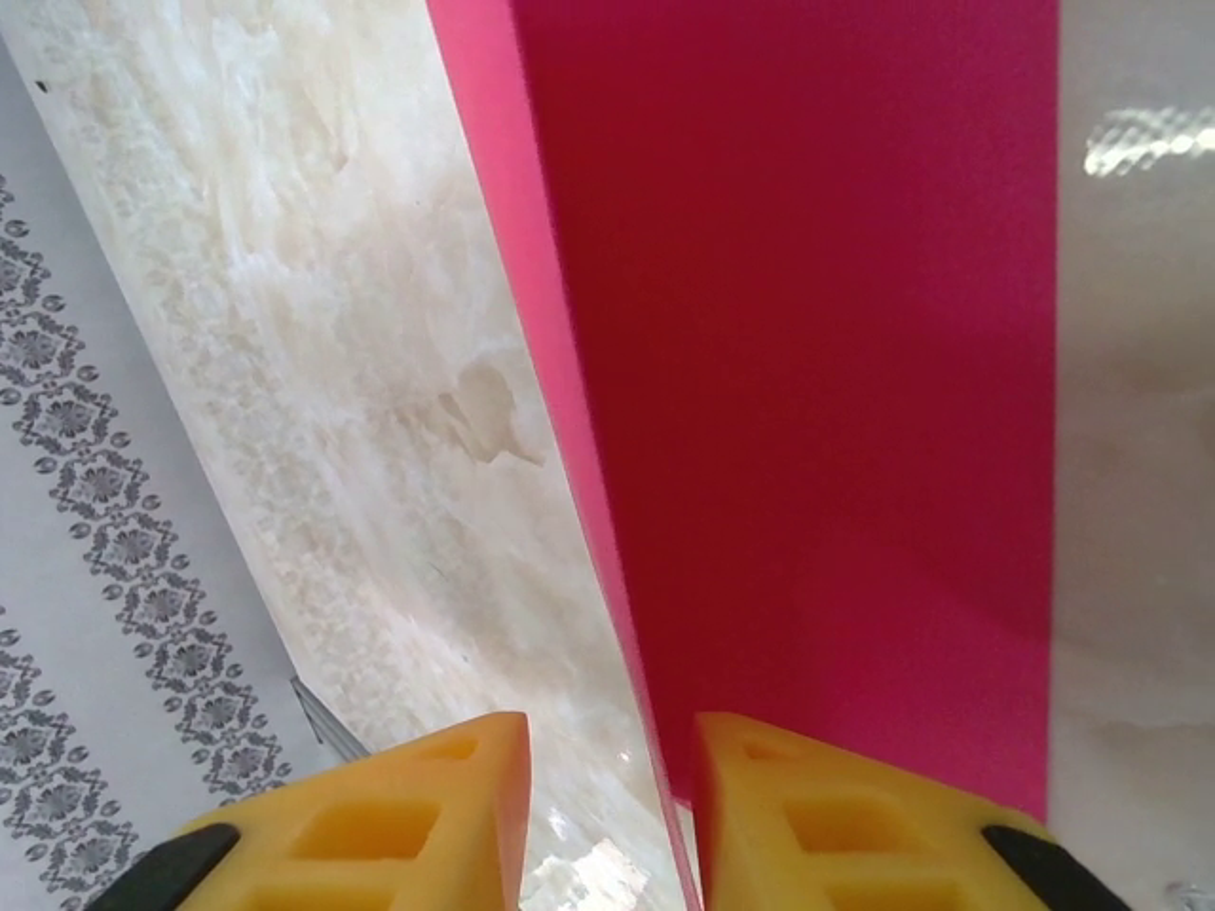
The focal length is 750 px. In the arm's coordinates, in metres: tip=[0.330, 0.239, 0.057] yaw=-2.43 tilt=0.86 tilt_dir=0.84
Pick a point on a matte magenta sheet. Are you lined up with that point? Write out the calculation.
Matte magenta sheet: pixel (773, 213)
Going straight down, the gripper lands at: (828, 587)
Gap right in the image ~ -0.017 m
Gap up in the image ~ 0.055 m
Image right, in the arm's axes = (cos(yaw), sin(yaw)) = (cos(-2.43), sin(-2.43)) = (-0.757, -0.653)
Image up, in the arm's axes = (-sin(yaw), cos(yaw)) = (0.653, -0.757)
Move = gap right * image right + gap up * image up = -0.017 * (-0.757, -0.653) + 0.055 * (0.653, -0.757) = (0.049, -0.031) m
Target = tip + move = (0.330, 0.239) + (0.049, -0.031) = (0.379, 0.208) m
Length of the move = sqrt(0.049**2 + (-0.031)**2) = 0.058 m
Lined up (within 0.02 m)? 0.058 >= 0.02, so no
